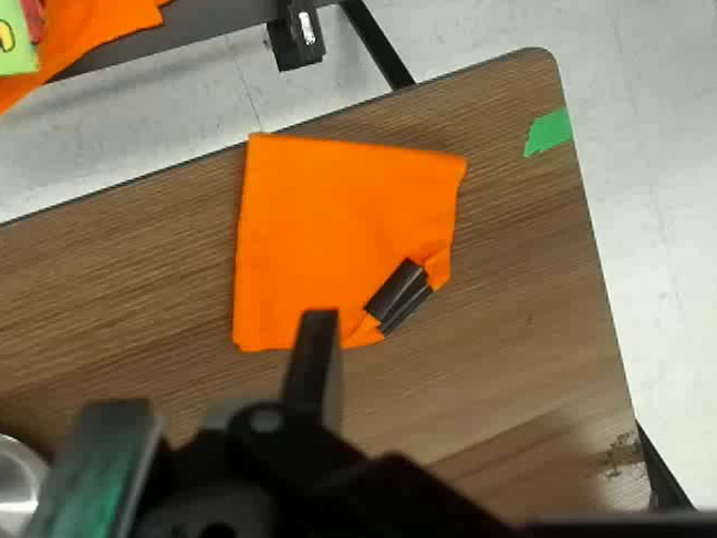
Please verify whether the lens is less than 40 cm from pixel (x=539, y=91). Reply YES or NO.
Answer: NO
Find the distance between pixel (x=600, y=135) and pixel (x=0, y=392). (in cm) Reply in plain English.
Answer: I'd say 105.8 cm.
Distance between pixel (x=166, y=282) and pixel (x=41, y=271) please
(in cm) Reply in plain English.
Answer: roughly 7.8 cm
